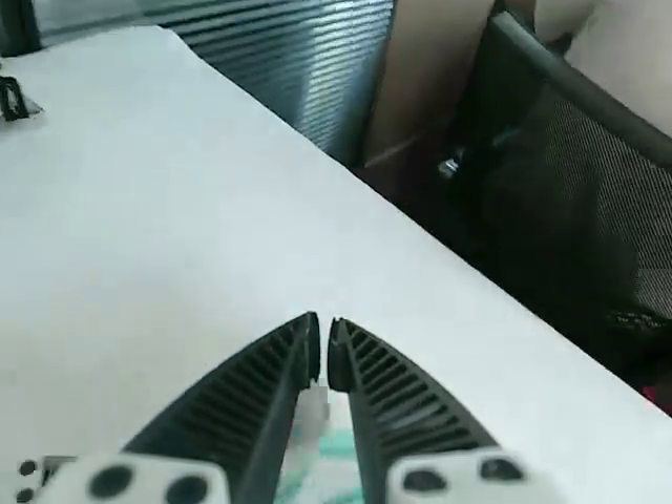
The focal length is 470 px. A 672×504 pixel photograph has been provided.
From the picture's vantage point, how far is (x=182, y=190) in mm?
479

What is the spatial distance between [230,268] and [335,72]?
0.773 meters

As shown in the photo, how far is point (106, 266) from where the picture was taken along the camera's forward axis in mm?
407

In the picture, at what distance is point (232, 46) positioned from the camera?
831 millimetres

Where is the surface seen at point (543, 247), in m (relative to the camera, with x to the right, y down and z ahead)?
(0.281, -0.007, 0.682)

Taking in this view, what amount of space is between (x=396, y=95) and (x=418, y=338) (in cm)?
100.0

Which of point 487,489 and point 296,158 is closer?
point 487,489

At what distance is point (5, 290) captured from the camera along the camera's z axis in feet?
1.228

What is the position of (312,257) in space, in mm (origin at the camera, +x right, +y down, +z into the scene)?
(-35, 5, 462)

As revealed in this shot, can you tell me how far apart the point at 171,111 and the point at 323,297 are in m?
0.296

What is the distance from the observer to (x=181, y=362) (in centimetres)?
37.2

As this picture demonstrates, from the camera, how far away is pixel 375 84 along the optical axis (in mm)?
1210

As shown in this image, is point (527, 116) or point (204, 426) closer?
point (204, 426)

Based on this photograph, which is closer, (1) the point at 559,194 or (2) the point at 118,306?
(2) the point at 118,306

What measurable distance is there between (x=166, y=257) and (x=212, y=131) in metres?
0.185

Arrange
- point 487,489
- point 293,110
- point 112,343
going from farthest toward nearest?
point 293,110, point 112,343, point 487,489

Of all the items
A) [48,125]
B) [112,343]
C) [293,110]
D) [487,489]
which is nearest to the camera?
[487,489]

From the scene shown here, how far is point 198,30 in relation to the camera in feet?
2.501

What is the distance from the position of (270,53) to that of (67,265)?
64.3 cm

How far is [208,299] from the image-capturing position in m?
0.410

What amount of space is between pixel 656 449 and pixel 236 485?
47.1 centimetres

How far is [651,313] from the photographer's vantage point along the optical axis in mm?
629

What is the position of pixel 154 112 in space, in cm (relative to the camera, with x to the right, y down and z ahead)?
(-22.0, -15.9, 54.2)
